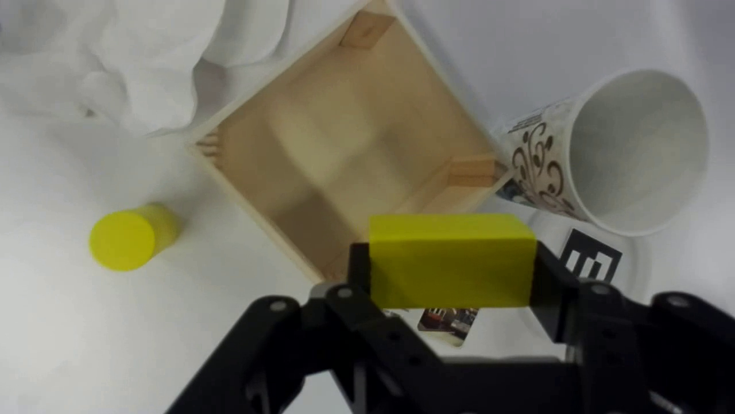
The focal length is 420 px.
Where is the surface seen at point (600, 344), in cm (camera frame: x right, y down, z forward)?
(5.1, 3.0, 9.2)

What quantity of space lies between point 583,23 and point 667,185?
153 millimetres

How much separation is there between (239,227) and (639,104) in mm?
248

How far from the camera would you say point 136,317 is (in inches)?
10.19

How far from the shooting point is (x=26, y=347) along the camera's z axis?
0.804 ft

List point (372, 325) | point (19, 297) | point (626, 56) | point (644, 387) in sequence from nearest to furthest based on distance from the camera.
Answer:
point (644, 387), point (372, 325), point (19, 297), point (626, 56)

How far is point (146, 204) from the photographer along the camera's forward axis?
254 mm

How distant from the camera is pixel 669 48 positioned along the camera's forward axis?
1.111 ft

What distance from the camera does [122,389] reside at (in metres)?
0.26

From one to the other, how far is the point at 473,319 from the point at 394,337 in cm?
24.0

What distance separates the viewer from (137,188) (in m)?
0.25

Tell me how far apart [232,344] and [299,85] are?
8.03 inches

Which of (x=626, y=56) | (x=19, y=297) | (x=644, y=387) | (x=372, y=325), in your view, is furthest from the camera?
(x=626, y=56)

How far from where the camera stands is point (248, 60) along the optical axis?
0.26 m

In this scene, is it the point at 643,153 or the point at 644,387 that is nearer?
the point at 644,387

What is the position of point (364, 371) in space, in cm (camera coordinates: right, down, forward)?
(-0.1, 3.8, 10.0)

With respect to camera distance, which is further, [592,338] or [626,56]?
[626,56]

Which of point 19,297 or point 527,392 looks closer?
point 527,392

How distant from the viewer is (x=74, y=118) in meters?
0.24

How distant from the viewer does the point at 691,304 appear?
0.11 meters

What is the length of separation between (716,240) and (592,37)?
0.689 feet

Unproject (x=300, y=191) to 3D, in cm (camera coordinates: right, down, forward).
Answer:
(-4.5, -1.2, 27.5)

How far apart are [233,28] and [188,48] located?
37 mm
